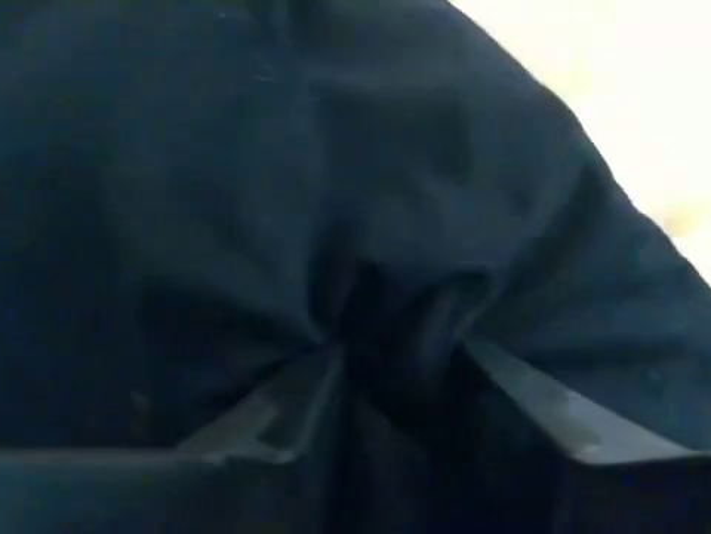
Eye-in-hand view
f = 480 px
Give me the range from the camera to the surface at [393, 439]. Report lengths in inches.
Looks like 3.8 inches.

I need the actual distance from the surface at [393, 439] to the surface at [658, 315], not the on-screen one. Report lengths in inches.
My estimate is 2.7 inches.

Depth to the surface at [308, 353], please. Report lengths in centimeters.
About 9.1 centimeters.

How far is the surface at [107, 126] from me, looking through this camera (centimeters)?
9.0 centimeters, roughly.

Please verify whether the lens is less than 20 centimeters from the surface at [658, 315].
Yes.

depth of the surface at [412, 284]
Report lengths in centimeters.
I'd say 9.5 centimeters.

